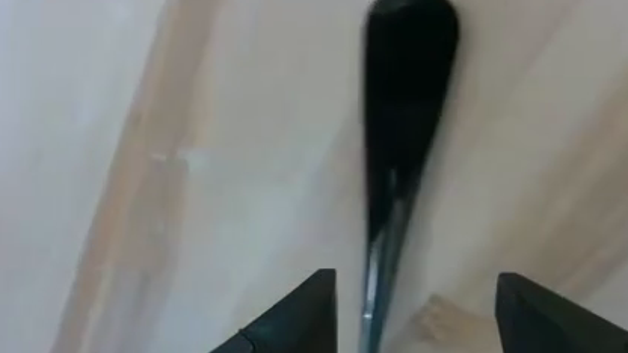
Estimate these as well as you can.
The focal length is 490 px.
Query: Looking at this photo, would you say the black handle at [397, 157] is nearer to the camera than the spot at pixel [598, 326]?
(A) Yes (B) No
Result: B
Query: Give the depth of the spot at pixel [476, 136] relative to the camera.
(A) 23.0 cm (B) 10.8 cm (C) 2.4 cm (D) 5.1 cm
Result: B
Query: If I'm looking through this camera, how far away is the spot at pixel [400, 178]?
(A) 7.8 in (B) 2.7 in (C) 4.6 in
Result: C
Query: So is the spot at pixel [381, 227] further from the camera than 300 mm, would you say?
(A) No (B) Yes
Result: A
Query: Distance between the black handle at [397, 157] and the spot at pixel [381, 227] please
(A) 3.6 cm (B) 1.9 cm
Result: B
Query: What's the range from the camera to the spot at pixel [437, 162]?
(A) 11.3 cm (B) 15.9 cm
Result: A
